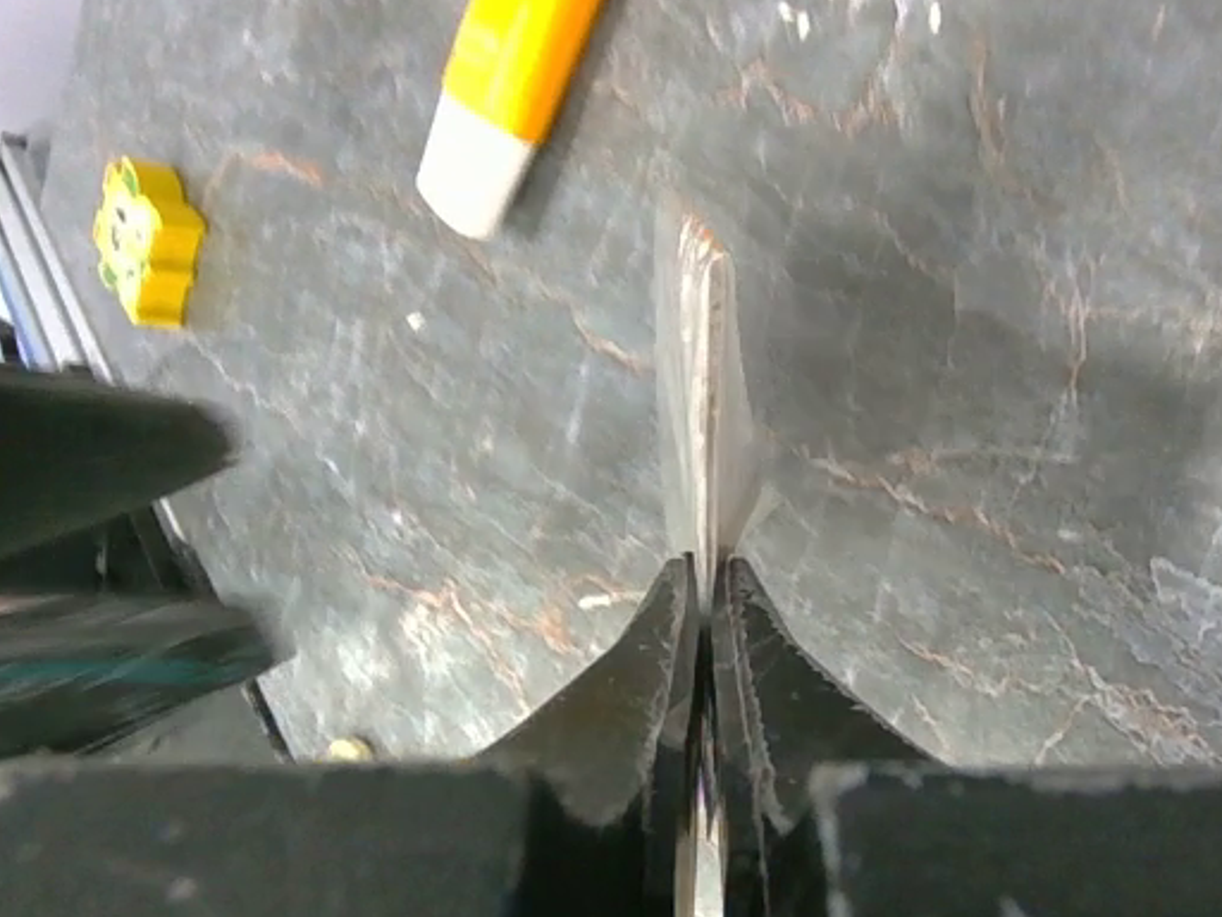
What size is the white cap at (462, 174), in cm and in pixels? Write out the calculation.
Actual size ~ 2.7 cm
Edges: (441, 218), (489, 122)
Size in pixels = sqrt((489 - 441)**2 + (218 - 122)**2) = 107 px
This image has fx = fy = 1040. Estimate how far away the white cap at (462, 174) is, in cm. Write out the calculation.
Depth = focal length * actual size / size in pixels = 1040 * 2.7 / 107 = 26.2 cm
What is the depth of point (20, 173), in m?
0.591
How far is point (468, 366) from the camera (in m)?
0.287
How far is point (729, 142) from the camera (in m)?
0.222
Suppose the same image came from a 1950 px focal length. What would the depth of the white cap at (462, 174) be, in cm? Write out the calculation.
Depth = focal length * actual size / size in pixels = 1950 * 2.7 / 107 = 49.2 cm
